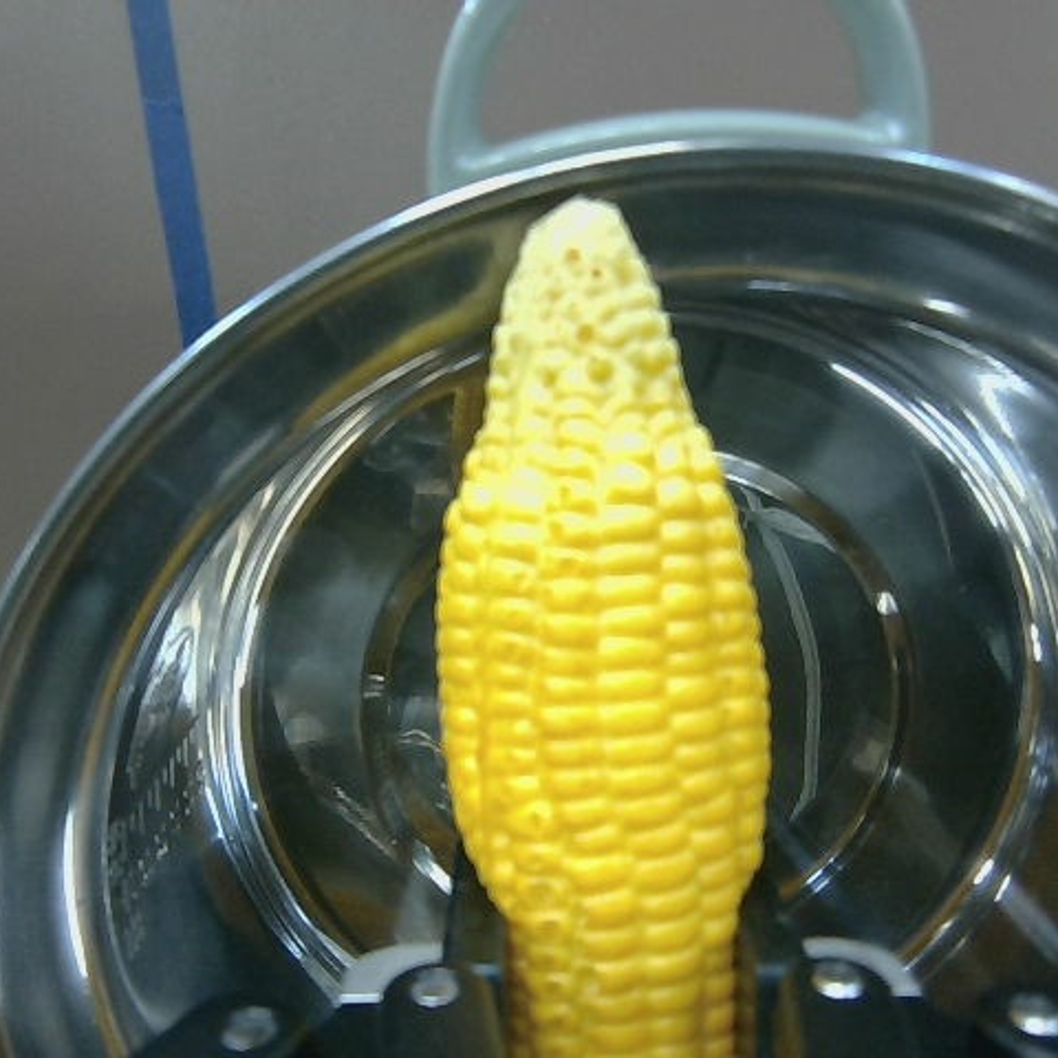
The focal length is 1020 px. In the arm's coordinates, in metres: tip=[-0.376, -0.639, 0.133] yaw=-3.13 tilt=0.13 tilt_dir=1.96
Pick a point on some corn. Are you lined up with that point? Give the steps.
Corn: pixel (602, 684)
Spot straight below the gripper: (602, 898)
Offset right in the picture ~ -0.004 m
Offset up in the picture ~ 0.047 m
Picture right, in the arm's axes = (cos(yaw), sin(yaw)) = (cos(-3.13), sin(-3.13)) = (-1.000, -0.012)
Picture up, in the arm's axes = (-sin(yaw), cos(yaw)) = (0.012, -1.000)
Move = offset right * picture right + offset up * picture up = -0.004 * (-1.000, -0.012) + 0.047 * (0.012, -1.000) = (0.005, -0.047) m
Target = tip + move = (-0.376, -0.639) + (0.005, -0.047) = (-0.371, -0.686) m
Distance to move = sqrt(0.005**2 + (-0.047)**2) = 0.047 m
Lined up (within 0.02 m)? 0.047 >= 0.02, so no
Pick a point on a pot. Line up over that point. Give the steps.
Pot: pixel (942, 463)
Spot straight below the gripper: (602, 898)
Offset right in the picture ~ 0.081 m
Offset up in the picture ~ 0.056 m
Picture right, in the arm's axes = (cos(yaw), sin(yaw)) = (cos(-3.13), sin(-3.13)) = (-1.000, -0.012)
Picture up, in the arm's axes = (-sin(yaw), cos(yaw)) = (0.012, -1.000)
Move = offset right * picture right + offset up * picture up = 0.081 * (-1.000, -0.012) + 0.056 * (0.012, -1.000) = (-0.080, -0.057) m
Target = tip + move = (-0.376, -0.639) + (-0.080, -0.057) = (-0.456, -0.696) m
Distance to move = sqrt((-0.080)**2 + (-0.057)**2) = 0.098 m
Lined up to begin with (within 0.02 m)? 0.098 >= 0.02, so no
